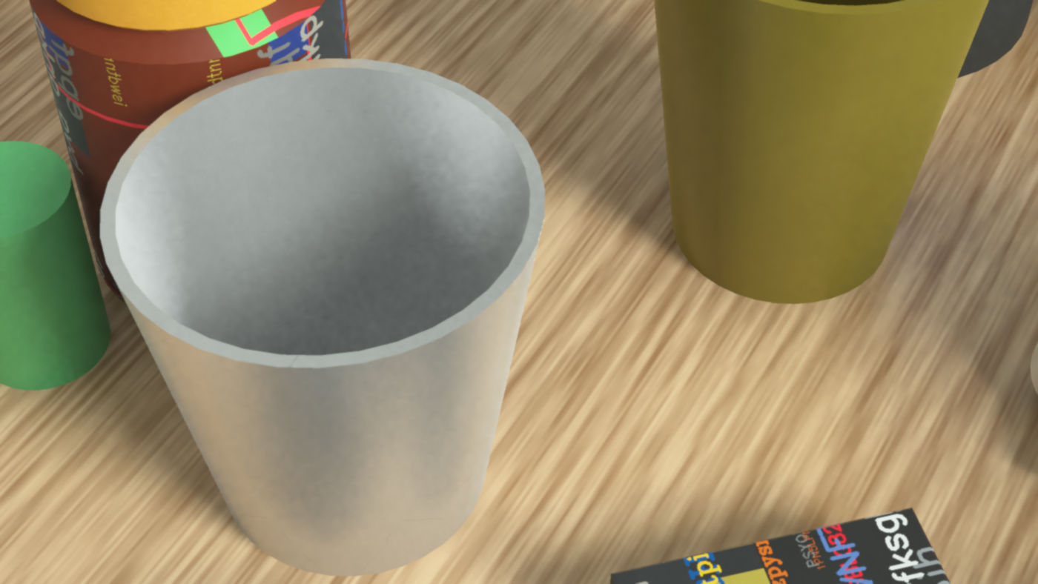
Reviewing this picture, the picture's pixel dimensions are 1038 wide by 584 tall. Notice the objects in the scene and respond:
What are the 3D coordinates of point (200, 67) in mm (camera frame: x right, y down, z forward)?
(-68, -48, 369)

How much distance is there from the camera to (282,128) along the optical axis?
14.93 inches

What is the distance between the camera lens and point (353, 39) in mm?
517

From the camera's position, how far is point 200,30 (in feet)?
1.207

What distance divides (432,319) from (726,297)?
8.3 centimetres

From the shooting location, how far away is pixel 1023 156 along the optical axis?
0.481 m

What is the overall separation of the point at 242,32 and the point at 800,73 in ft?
0.395

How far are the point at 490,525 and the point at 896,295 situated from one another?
0.126 meters

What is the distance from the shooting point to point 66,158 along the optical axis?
0.481m

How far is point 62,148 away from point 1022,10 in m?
0.277

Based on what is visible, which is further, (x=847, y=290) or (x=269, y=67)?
(x=847, y=290)

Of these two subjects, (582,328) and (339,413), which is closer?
(339,413)

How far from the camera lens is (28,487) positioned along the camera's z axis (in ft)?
1.325

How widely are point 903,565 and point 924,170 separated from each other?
0.155m

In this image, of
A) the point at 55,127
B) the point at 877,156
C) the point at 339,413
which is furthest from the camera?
the point at 55,127

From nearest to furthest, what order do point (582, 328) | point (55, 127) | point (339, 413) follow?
point (339, 413)
point (582, 328)
point (55, 127)

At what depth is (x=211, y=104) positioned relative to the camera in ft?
1.204

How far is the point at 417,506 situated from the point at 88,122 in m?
0.114

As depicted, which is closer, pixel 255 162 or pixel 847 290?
pixel 255 162

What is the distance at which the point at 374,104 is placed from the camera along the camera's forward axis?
14.86 inches

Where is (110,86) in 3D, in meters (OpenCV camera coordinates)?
(-0.088, -0.045, 0.375)

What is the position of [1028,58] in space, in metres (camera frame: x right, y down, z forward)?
(0.150, -0.069, 0.510)

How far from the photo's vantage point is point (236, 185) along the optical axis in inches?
15.01
